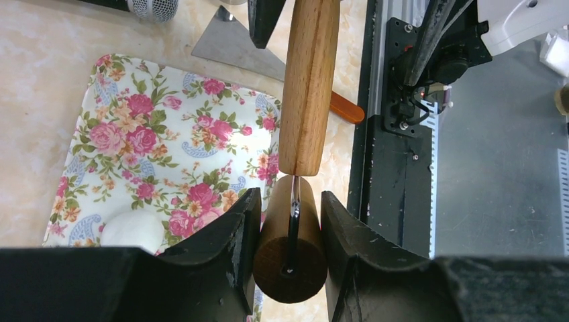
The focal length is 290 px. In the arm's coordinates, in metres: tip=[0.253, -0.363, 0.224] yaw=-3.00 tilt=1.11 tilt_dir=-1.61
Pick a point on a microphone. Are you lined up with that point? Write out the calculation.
Microphone: at (153, 13)
Going straight down, the gripper lands at: (289, 198)
Error right in the picture ≈ -0.097 m
Error up in the picture ≈ 0.207 m
Picture right, in the arm's axes = (cos(yaw), sin(yaw)) = (cos(-3.00), sin(-3.00)) = (-0.990, -0.141)
Picture up, in the arm's axes = (-sin(yaw), cos(yaw)) = (0.141, -0.990)
Move = error right × picture right + error up × picture up = -0.097 × (-0.990, -0.141) + 0.207 × (0.141, -0.990) = (0.125, -0.191) m
Goal = tip + move = (0.253, -0.363) + (0.125, -0.191) = (0.378, -0.554) m
Length of the move = √(0.125² + (-0.191)²) = 0.228 m
Lined up (within 0.02 m)? 0.228 ≥ 0.02, so no
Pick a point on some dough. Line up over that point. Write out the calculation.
Dough: at (133, 229)
Going straight down, the gripper lands at: (289, 198)
Error right in the picture ≈ -0.096 m
Error up in the picture ≈ -0.019 m
Picture right, in the arm's axes = (cos(yaw), sin(yaw)) = (cos(-3.00), sin(-3.00)) = (-0.990, -0.141)
Picture up, in the arm's axes = (-sin(yaw), cos(yaw)) = (0.141, -0.990)
Move = error right × picture right + error up × picture up = -0.096 × (-0.990, -0.141) + (-0.019) × (0.141, -0.990) = (0.092, 0.032) m
Goal = tip + move = (0.253, -0.363) + (0.092, 0.032) = (0.345, -0.331) m
Length of the move = √(0.092² + 0.032²) = 0.097 m
Lined up already (within 0.02 m)? 0.097 ≥ 0.02, so no
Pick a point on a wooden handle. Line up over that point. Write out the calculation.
Wooden handle: at (313, 41)
Going straight down, the gripper lands at: (289, 198)
Error right in the picture ≈ 0.001 m
Error up in the picture ≈ 0.072 m
Picture right, in the arm's axes = (cos(yaw), sin(yaw)) = (cos(-3.00), sin(-3.00)) = (-0.990, -0.141)
Picture up, in the arm's axes = (-sin(yaw), cos(yaw)) = (0.141, -0.990)
Move = error right × picture right + error up × picture up = 0.001 × (-0.990, -0.141) + 0.072 × (0.141, -0.990) = (0.009, -0.071) m
Goal = tip + move = (0.253, -0.363) + (0.009, -0.071) = (0.262, -0.434) m
Length of the move = √(0.009² + (-0.071)²) = 0.072 m
Lined up already (within 0.02 m)? 0.072 ≥ 0.02, so no
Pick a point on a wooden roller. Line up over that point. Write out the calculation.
Wooden roller: at (289, 288)
Going straight down, the gripper lands at: (289, 198)
Error right in the picture ≈ -0.009 m
Error up in the picture ≈ -0.038 m
Picture right, in the arm's axes = (cos(yaw), sin(yaw)) = (cos(-3.00), sin(-3.00)) = (-0.990, -0.141)
Picture up, in the arm's axes = (-sin(yaw), cos(yaw)) = (0.141, -0.990)
Move = error right × picture right + error up × picture up = -0.009 × (-0.990, -0.141) + (-0.038) × (0.141, -0.990) = (0.004, 0.039) m
Goal = tip + move = (0.253, -0.363) + (0.004, 0.039) = (0.257, -0.324) m
Length of the move = √(0.004² + 0.039²) = 0.039 m
Lined up already (within 0.02 m)? 0.039 ≥ 0.02, so no
